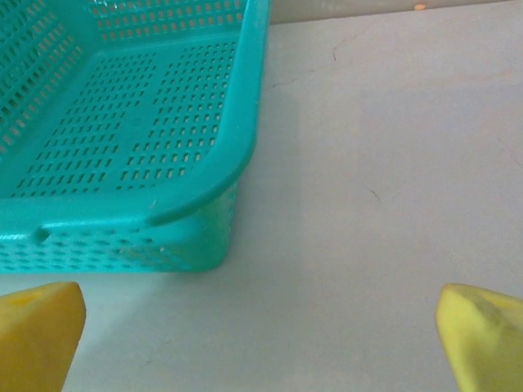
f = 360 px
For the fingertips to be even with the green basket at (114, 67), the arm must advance 33 centimeters.
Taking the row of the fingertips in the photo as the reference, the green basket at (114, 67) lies above it.
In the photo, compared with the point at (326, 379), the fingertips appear higher.
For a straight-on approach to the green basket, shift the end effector 16 centimeters left and 0 centimeters up.
